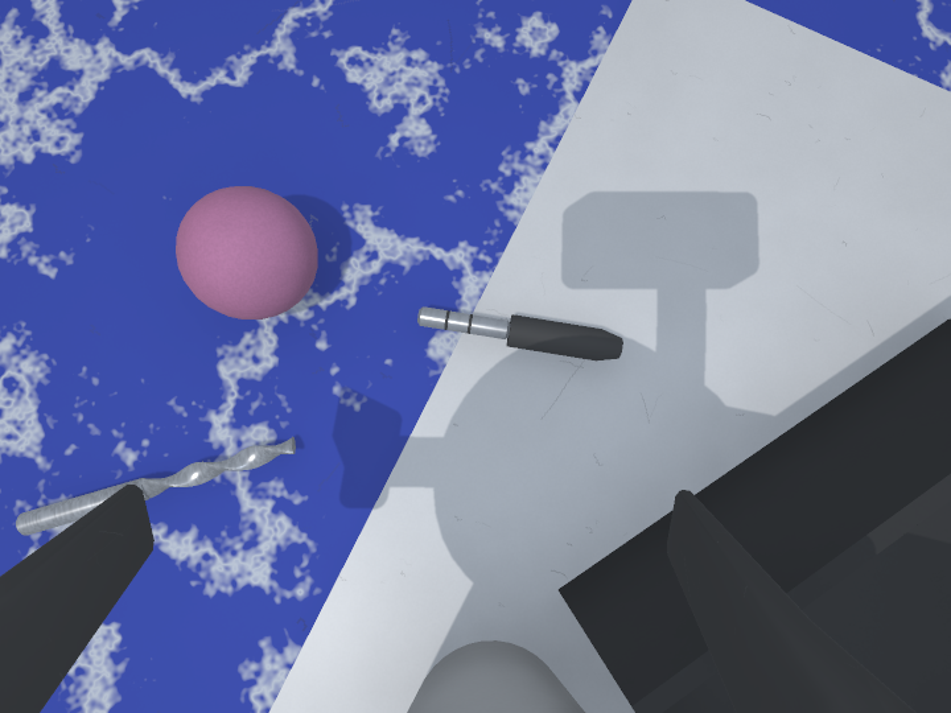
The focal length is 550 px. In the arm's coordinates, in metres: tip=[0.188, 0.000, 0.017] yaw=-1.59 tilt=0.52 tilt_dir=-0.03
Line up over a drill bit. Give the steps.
Drill bit: at (149, 486)
Going straight down, the gripper lands at: (432, 487)
Error right in the image ≈ -0.087 m
Error up in the image ≈ 0.000 m
Image right, in the arm's axes = (cos(yaw), sin(yaw)) = (cos(-1.59), sin(-1.59)) = (-0.019, -1.000)
Image up, in the arm's axes = (-sin(yaw), cos(yaw)) = (1.000, -0.019)
Move = error right × image right + error up × image up = -0.087 × (-0.019, -1.000) + 0.000 × (1.000, -0.019) = (0.002, 0.087) m
New position = tip + move = (0.188, 0.000) + (0.002, 0.087) = (0.190, 0.087) m
Length of the move = √(0.002² + 0.087²) = 0.087 m
Already lined up (within 0.02 m)? 0.087 ≥ 0.02, so no
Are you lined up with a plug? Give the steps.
Plug: at (530, 333)
Going straight down, the gripper lands at: (432, 487)
Error right in the image ≈ 0.031 m
Error up in the image ≈ 0.049 m
Image right, in the arm's axes = (cos(yaw), sin(yaw)) = (cos(-1.59), sin(-1.59)) = (-0.019, -1.000)
Image up, in the arm's axes = (-sin(yaw), cos(yaw)) = (1.000, -0.019)
Move = error right × image right + error up × image up = 0.031 × (-0.019, -1.000) + 0.049 × (1.000, -0.019) = (0.048, -0.032) m
New position = tip + move = (0.188, 0.000) + (0.048, -0.032) = (0.236, -0.032) m
Length of the move = √(0.048² + (-0.032)²) = 0.058 m
Lined up (within 0.02 m)? 0.058 ≥ 0.02, so no
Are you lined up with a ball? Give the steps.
Ball: at (246, 252)
Going straight down, the gripper lands at: (432, 487)
Error right in the image ≈ -0.049 m
Error up in the image ≈ 0.065 m
Image right, in the arm's axes = (cos(yaw), sin(yaw)) = (cos(-1.59), sin(-1.59)) = (-0.019, -1.000)
Image up, in the arm's axes = (-sin(yaw), cos(yaw)) = (1.000, -0.019)
Move = error right × image right + error up × image up = -0.049 × (-0.019, -1.000) + 0.065 × (1.000, -0.019) = (0.066, 0.048) m
New position = tip + move = (0.188, 0.000) + (0.066, 0.048) = (0.254, 0.048) m
Length of the move = √(0.066² + 0.048²) = 0.082 m
Lined up (within 0.02 m)? 0.082 ≥ 0.02, so no
